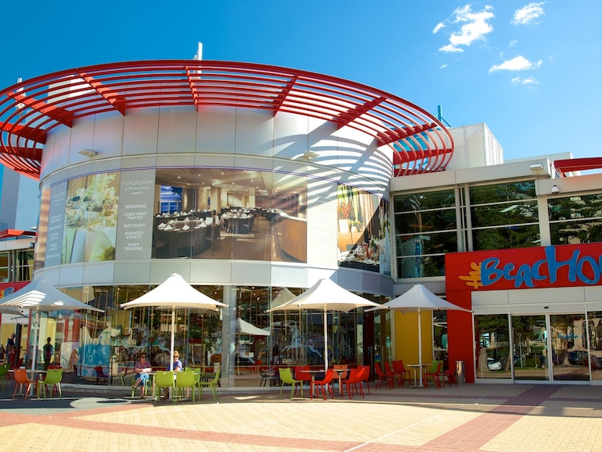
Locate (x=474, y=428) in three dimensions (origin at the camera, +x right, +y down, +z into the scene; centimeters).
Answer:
(269, 312, 902)

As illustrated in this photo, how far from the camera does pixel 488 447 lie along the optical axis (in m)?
7.47

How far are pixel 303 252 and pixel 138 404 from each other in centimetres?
608

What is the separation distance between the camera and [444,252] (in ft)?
67.0

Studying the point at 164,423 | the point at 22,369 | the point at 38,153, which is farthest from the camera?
the point at 38,153

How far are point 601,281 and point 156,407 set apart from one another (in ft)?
41.8

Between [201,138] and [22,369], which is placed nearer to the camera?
[22,369]

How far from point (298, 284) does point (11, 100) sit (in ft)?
30.2

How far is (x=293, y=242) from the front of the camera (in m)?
16.4

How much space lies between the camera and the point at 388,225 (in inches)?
791

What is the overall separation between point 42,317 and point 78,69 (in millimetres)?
7253

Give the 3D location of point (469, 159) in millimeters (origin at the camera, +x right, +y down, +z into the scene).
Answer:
(6993, -2767, 24256)

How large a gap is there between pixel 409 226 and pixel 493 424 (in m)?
11.9

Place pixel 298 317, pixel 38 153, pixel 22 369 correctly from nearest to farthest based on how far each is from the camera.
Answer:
pixel 22 369 < pixel 298 317 < pixel 38 153

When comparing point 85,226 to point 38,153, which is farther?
point 38,153

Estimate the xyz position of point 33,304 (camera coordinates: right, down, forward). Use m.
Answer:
(-6.23, 1.83, 13.88)

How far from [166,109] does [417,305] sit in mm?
8863

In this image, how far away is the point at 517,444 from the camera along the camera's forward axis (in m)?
7.65

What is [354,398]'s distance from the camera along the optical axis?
13.7 m

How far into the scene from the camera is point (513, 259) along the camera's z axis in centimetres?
1797

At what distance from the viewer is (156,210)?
633 inches

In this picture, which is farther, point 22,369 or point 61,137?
point 61,137

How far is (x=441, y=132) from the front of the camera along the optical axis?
23.0 m
